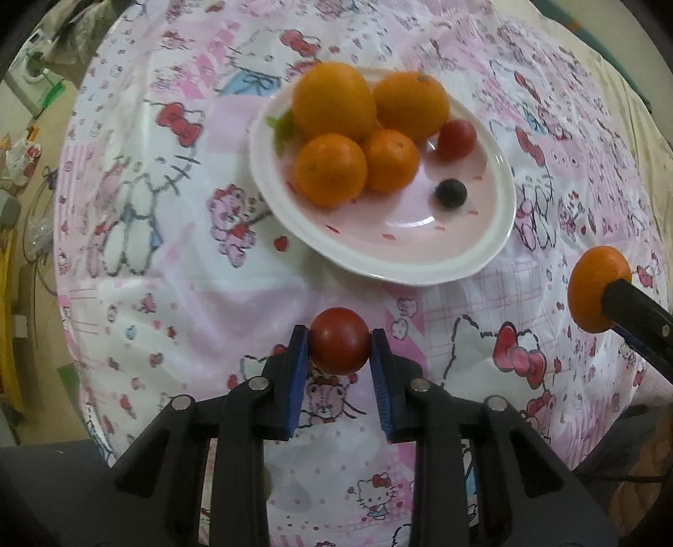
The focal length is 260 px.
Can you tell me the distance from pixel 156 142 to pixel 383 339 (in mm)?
184

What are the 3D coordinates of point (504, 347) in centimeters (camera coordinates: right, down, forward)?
(12.2, 5.7, 15.5)

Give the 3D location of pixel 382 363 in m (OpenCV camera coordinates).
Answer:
(0.017, 0.035, 0.091)

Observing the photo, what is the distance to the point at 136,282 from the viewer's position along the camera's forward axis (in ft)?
0.386

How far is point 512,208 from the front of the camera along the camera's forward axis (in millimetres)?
157

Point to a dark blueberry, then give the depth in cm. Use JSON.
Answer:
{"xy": [451, 192], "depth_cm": 16.7}

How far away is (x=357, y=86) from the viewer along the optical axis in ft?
0.442

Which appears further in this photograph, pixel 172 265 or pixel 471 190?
pixel 471 190

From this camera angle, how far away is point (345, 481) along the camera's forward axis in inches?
4.71

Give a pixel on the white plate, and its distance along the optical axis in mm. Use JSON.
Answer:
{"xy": [471, 263], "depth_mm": 142}

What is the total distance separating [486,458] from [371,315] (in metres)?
0.110

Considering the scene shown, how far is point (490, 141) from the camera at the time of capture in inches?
6.93

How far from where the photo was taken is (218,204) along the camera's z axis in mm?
145

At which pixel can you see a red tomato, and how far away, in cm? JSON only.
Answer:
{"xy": [338, 340], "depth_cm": 11.1}

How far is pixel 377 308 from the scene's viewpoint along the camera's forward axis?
15.4 centimetres

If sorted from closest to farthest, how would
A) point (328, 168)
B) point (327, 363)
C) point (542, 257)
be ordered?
point (327, 363) → point (328, 168) → point (542, 257)

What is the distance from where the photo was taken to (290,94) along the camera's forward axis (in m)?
0.159

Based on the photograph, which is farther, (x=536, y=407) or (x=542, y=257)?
(x=542, y=257)

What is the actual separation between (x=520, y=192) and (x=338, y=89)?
6.95 inches

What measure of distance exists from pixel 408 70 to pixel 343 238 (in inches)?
8.03
